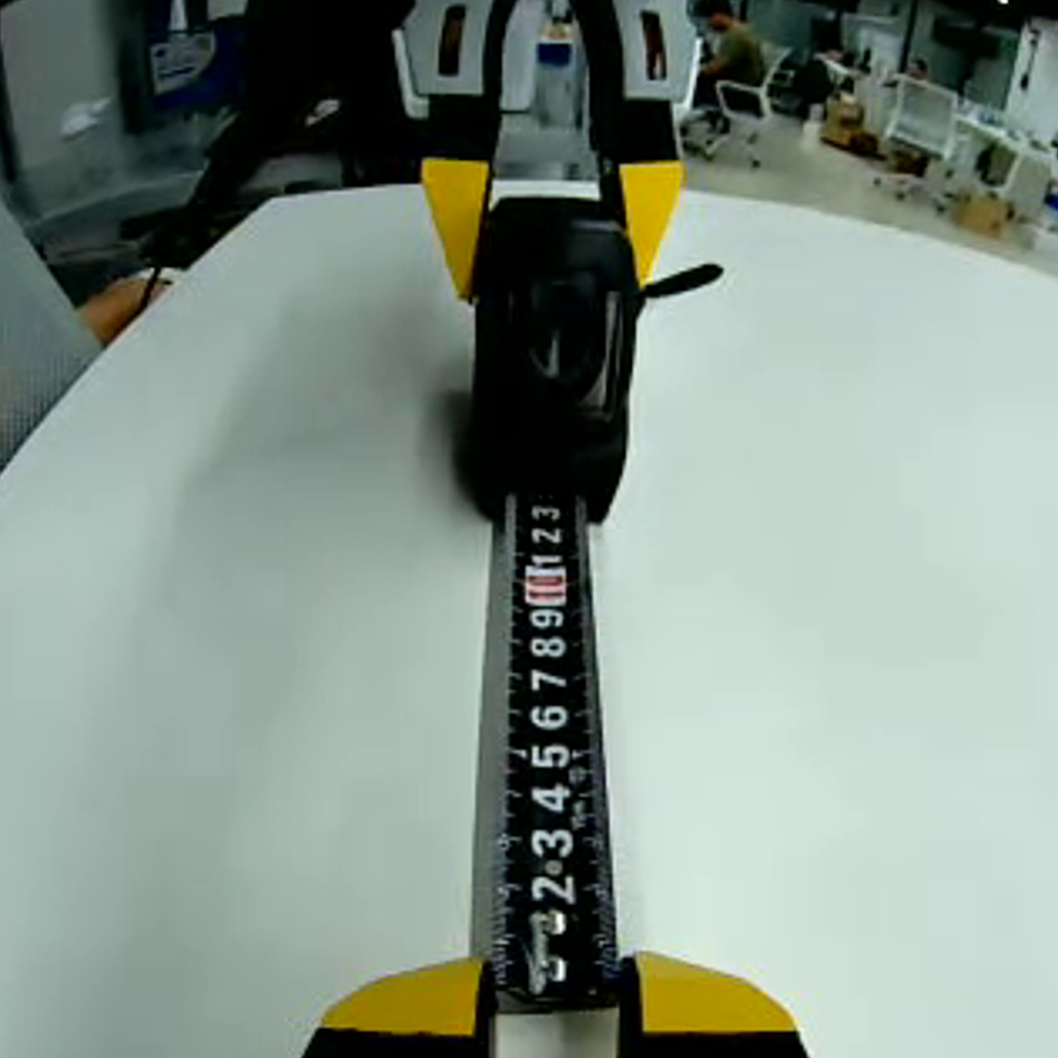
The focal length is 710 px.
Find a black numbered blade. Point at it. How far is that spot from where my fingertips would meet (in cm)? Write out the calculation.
Where the fingertips would meet: at (585, 937), depth: about 12.5 cm
Black numbered blade: at (557, 939), depth: about 12.3 cm
Ahead = object depth - fingertip depth = 12.3 - 12.5 = -0.2 cm
Right of the fingertips: about -0.5 cm
Down from the fingertips: about -0.1 cm
Distance = sqrt(ahead^2 + right^2 + down^2) = sqrt((-0.2)^2 + (-0.5)^2 + (-0.1)^2) = 0.5 cm
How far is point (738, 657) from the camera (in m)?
0.185
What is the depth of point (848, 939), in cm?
13.5
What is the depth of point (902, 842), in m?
0.150
